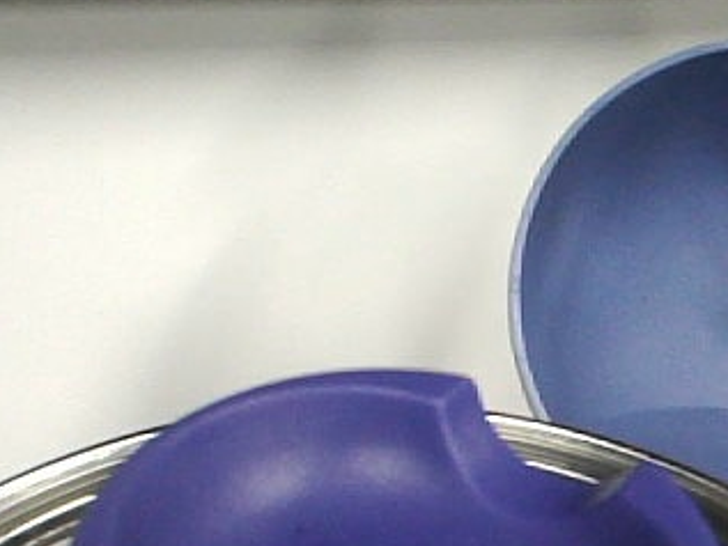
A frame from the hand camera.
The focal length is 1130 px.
Prompt: Depth of the tilted periwinkle bowl at (696,326) from the viewer, in centimetres?
Response: The tilted periwinkle bowl at (696,326) sits about 33.7 centimetres away.

Prompt: What is the depth value of the spot at (329,418), in centimetres?
Response: That's 12.6 centimetres.

Prompt: Quick one: depth of the spot at (97,326), in centimetres?
Response: The spot at (97,326) sits about 46.6 centimetres away.

Prompt: What's the camera's distance to the spot at (439,322), in centimetres?
Response: I'd say 52.5 centimetres.

Prompt: How far off is the tilted periwinkle bowl at (696,326) from the spot at (439,322), in centimetres?
Response: Close to 19.9 centimetres.

Prompt: Check whether the distance from the camera to the spot at (33,30) is below 70 centimetres.
Response: Yes

Prompt: If I drew a straight line from the spot at (368,186) to the spot at (97,326), how long would it be, in centimetres?
Response: I get 12.9 centimetres.

Prompt: Compute the depth of the spot at (368,186) in camera coordinates. Give it in centimetres.
Response: Close to 49.3 centimetres.

